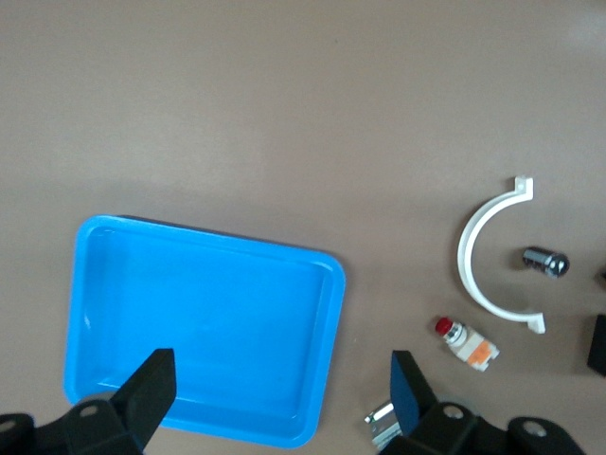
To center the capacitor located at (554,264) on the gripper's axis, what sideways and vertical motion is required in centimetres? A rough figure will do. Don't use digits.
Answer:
Thirty centimetres to the right and zero centimetres up
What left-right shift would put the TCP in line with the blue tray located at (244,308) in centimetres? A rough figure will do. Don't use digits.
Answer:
Seven centimetres to the left
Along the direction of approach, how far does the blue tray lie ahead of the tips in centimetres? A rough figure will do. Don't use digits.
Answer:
Thirty-one centimetres
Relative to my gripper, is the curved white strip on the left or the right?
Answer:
Right
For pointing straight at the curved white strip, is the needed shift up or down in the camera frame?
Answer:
Up
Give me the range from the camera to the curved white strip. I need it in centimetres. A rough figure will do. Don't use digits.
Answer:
Forty-four centimetres
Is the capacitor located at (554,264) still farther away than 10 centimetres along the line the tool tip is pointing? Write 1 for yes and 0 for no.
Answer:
1
